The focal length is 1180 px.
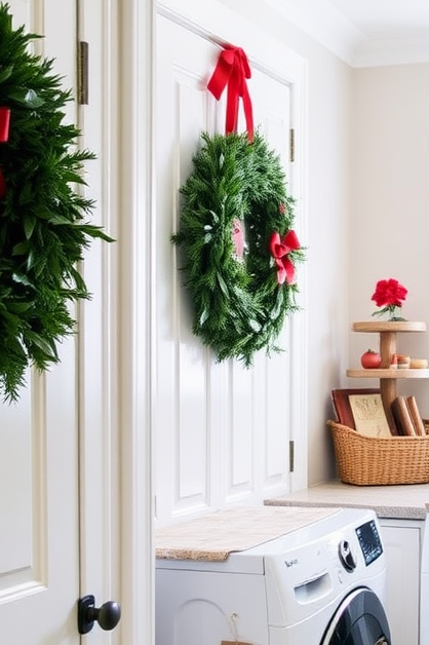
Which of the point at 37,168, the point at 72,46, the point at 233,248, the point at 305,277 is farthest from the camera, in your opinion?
the point at 305,277

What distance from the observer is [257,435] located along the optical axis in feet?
10.6

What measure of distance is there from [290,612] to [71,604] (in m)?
0.54

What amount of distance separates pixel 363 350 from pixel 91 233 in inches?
93.3

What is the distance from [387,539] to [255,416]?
49cm

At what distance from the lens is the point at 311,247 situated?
3638 millimetres

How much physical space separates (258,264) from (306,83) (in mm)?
787

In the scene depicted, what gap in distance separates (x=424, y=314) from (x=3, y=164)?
2436 millimetres

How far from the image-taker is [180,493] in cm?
277

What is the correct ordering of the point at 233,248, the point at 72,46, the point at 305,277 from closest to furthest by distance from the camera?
1. the point at 72,46
2. the point at 233,248
3. the point at 305,277

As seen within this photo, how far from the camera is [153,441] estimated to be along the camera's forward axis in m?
2.36

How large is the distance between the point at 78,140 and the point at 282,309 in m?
1.20

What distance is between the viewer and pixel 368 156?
158 inches

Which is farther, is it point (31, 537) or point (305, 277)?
point (305, 277)

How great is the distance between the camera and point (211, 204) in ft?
9.18

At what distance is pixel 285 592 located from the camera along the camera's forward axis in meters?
2.31

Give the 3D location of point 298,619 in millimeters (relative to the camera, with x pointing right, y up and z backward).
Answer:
(167, -598, -2340)

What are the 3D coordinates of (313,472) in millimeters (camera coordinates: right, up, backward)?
(307, -466, -3638)

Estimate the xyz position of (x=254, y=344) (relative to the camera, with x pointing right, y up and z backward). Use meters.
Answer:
(0.10, -0.06, -2.98)

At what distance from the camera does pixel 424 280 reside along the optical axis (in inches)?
155

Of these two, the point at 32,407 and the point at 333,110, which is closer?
the point at 32,407

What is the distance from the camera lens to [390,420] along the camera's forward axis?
12.2ft

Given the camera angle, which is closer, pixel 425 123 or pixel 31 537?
pixel 31 537
